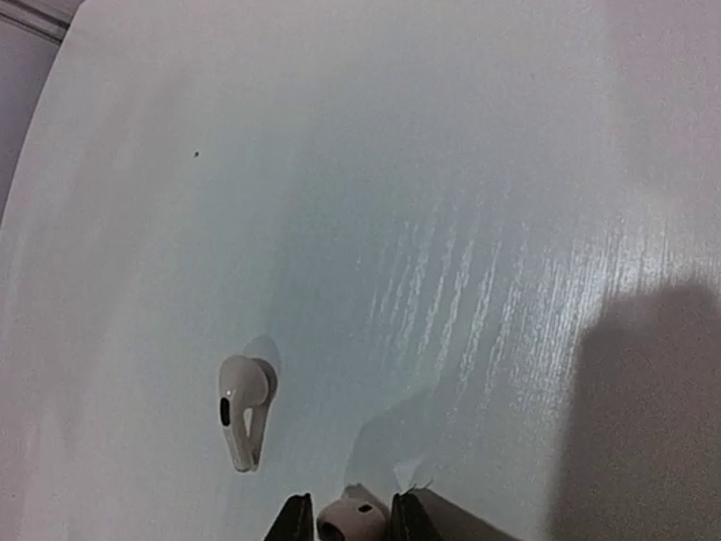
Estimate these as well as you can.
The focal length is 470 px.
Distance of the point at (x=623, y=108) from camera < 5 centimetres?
No
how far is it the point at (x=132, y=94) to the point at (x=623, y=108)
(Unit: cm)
23.3 centimetres
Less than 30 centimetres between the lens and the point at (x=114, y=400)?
Yes
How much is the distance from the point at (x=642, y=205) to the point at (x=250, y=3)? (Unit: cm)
17.0 centimetres
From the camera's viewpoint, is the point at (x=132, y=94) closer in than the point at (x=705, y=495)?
No
